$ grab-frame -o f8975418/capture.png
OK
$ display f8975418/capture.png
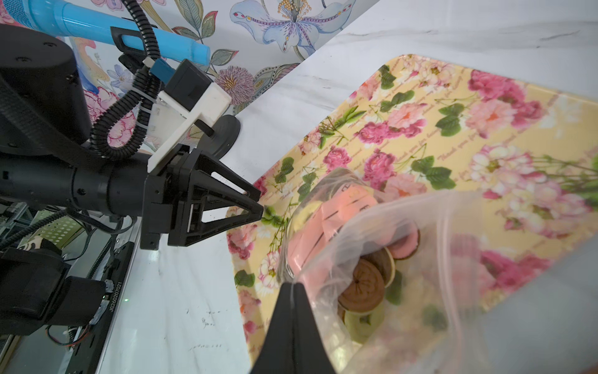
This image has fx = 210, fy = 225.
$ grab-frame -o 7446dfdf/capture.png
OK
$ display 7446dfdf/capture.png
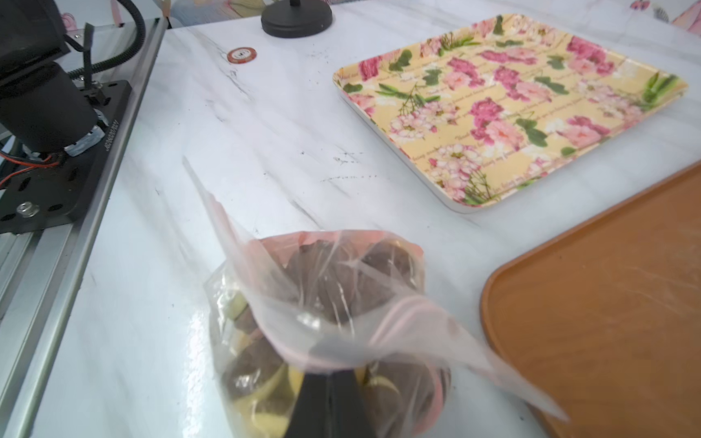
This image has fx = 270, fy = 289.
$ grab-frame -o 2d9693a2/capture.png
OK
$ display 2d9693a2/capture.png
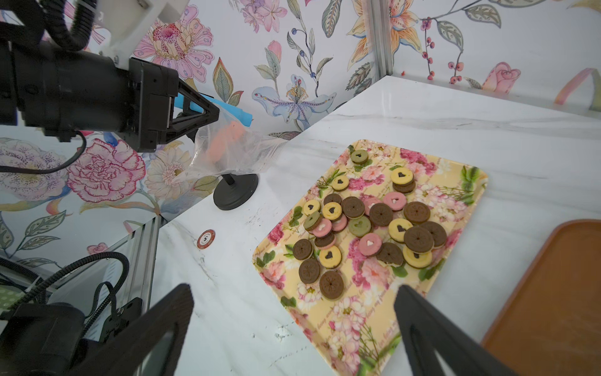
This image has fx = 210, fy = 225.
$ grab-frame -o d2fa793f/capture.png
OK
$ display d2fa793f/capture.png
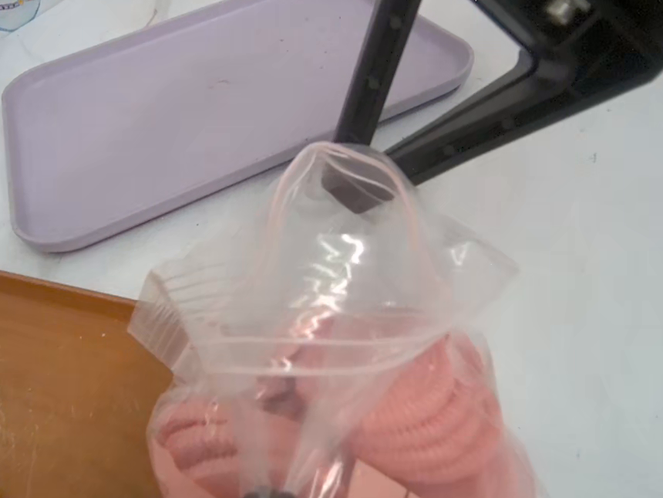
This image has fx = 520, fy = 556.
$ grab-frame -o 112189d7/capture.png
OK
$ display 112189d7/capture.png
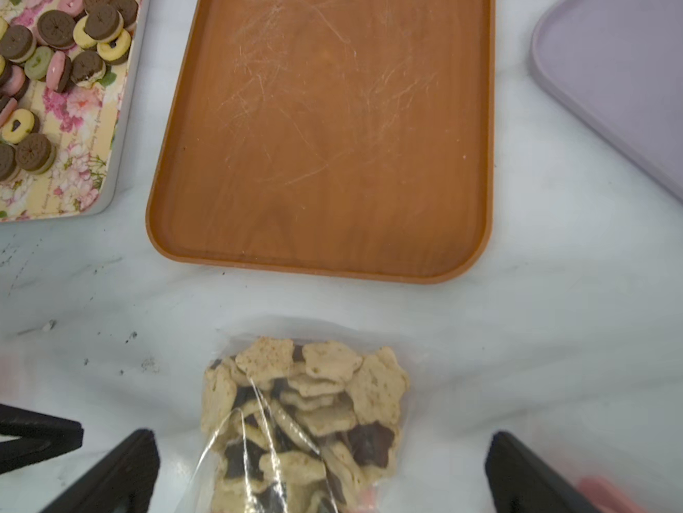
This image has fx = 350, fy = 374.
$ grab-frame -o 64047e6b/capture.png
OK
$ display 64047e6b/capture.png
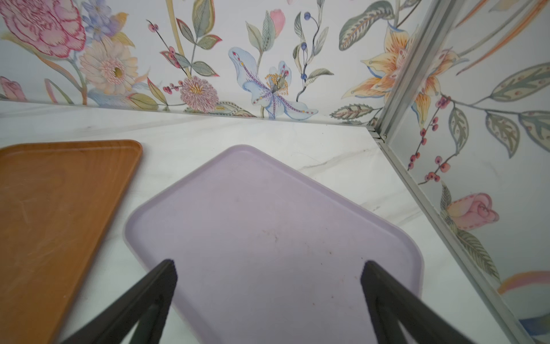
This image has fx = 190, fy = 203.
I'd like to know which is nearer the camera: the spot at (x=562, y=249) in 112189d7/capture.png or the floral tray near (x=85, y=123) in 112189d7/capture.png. The nearer one is the spot at (x=562, y=249) in 112189d7/capture.png.
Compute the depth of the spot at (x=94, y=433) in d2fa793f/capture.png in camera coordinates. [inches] Around 7.9 inches.
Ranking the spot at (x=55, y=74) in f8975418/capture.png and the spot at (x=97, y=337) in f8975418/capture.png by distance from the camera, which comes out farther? It's the spot at (x=97, y=337) in f8975418/capture.png.
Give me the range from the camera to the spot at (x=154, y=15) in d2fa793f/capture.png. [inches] Somewhere near 18.7 inches.
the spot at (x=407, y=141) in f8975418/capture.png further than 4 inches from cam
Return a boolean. True
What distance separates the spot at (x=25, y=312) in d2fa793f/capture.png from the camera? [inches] Its depth is about 9.6 inches.
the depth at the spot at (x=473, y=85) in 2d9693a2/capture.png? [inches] The spot at (x=473, y=85) in 2d9693a2/capture.png sits about 17.3 inches away.
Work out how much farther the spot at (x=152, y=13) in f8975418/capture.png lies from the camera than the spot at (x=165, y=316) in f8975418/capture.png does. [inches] The spot at (x=152, y=13) in f8975418/capture.png sits 3.7 inches further back.
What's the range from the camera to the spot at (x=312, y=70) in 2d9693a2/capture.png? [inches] 21.5 inches from the camera.
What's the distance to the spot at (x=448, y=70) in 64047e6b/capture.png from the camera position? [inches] About 13.9 inches.
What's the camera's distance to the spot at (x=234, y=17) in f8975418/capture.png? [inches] About 15.4 inches from the camera.
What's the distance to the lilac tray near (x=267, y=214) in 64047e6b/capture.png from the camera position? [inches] It's roughly 10.3 inches from the lens.
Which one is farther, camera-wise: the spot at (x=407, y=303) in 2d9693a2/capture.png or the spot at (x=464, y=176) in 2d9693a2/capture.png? the spot at (x=464, y=176) in 2d9693a2/capture.png
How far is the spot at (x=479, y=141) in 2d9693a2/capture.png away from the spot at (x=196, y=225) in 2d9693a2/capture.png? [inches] Around 21.3 inches, point to point.
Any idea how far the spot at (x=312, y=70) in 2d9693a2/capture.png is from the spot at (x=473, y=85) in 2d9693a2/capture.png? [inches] Roughly 13.9 inches.
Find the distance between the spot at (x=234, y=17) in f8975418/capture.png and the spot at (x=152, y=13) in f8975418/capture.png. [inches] I'd say 5.5 inches.
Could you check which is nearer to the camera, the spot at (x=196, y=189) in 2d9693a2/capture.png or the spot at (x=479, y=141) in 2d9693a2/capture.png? The closer one is the spot at (x=479, y=141) in 2d9693a2/capture.png.
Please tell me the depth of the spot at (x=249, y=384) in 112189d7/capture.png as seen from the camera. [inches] It's roughly 6.5 inches from the lens.
